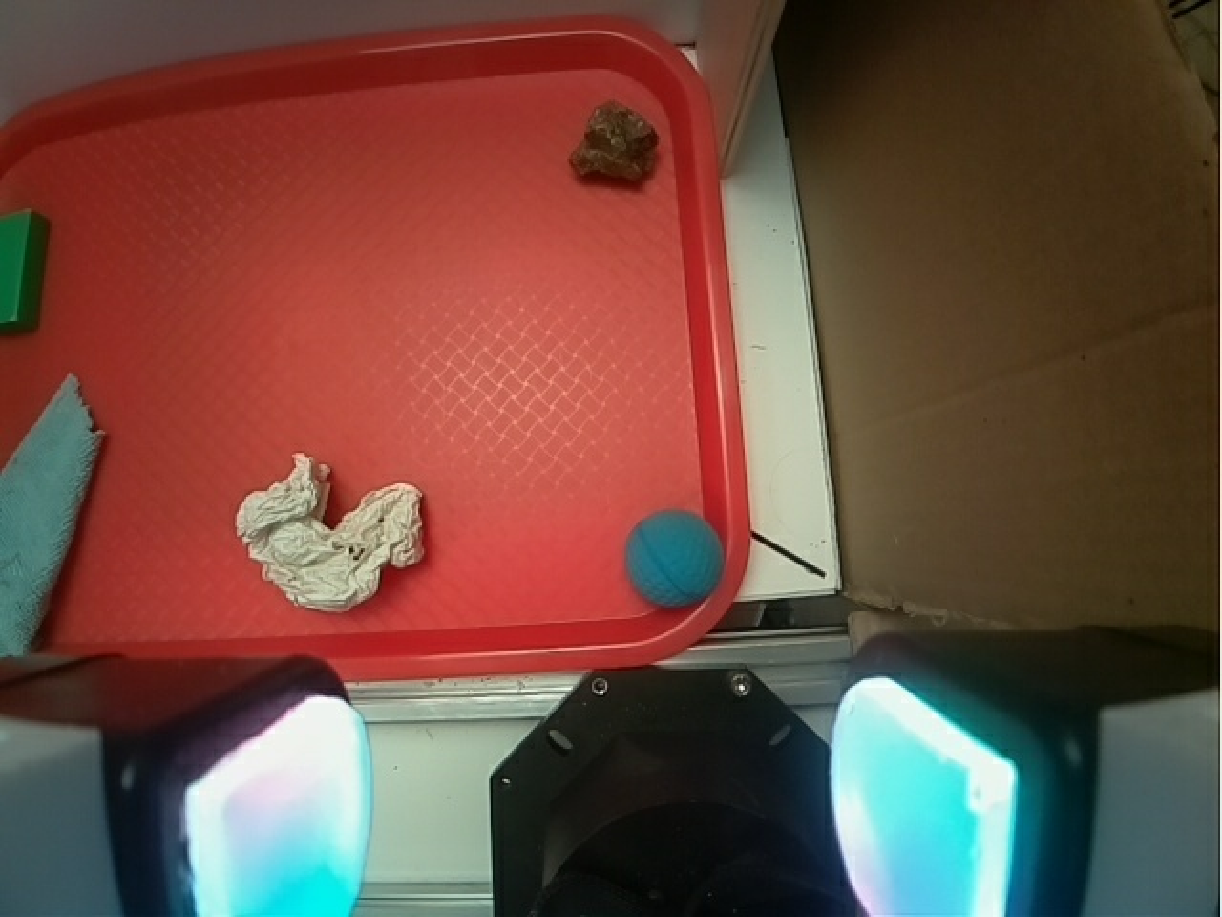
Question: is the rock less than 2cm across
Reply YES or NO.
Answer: NO

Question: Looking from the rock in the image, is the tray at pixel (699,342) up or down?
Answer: Down

